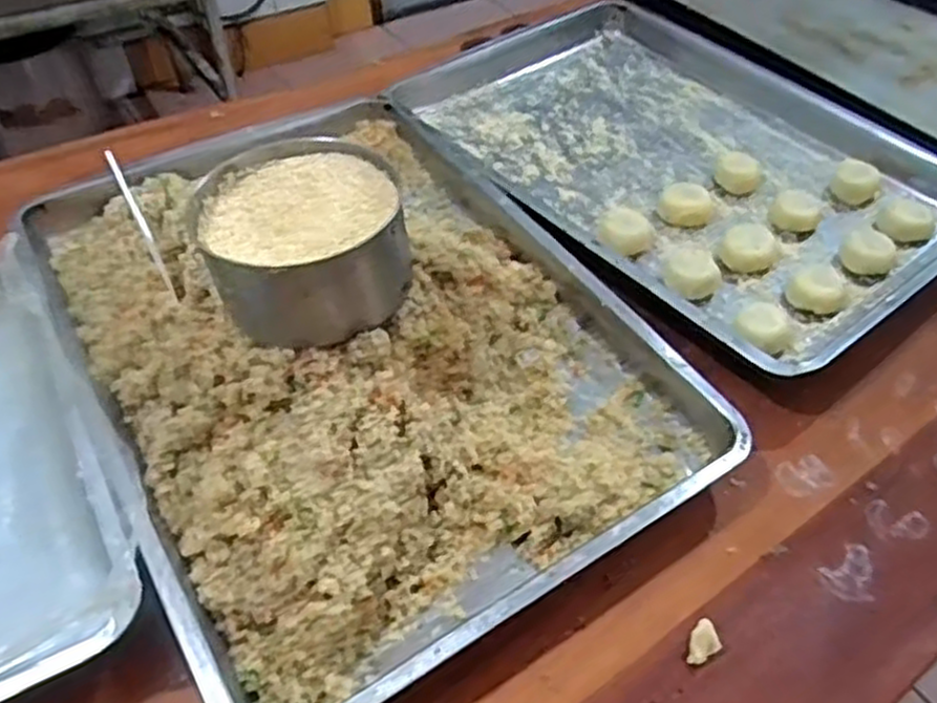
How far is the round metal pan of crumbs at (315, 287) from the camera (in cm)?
56.4
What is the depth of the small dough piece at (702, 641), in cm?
52.1
